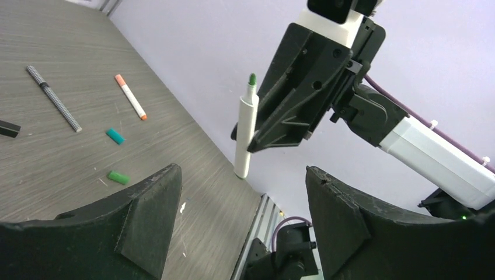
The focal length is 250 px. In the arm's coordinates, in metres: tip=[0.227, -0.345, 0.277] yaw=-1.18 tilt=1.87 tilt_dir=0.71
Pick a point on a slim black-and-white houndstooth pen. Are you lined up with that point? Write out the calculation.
Slim black-and-white houndstooth pen: pixel (40, 81)
Going straight down, the gripper lands: below the image
Error right in the image ≈ -0.228 m
Error up in the image ≈ 0.267 m
Image right, in the arm's axes = (cos(yaw), sin(yaw)) = (cos(-1.18), sin(-1.18)) = (0.381, -0.925)
Image up, in the arm's axes = (-sin(yaw), cos(yaw)) = (0.925, 0.381)
Move = error right × image right + error up × image up = -0.228 × (0.381, -0.925) + 0.267 × (0.925, 0.381) = (0.160, 0.313) m
Target = tip + move = (0.227, -0.345) + (0.160, 0.313) = (0.387, -0.032) m
Distance to move = √(0.160² + 0.313²) = 0.352 m
Lined up (within 0.02 m)? 0.352 ≥ 0.02, so no
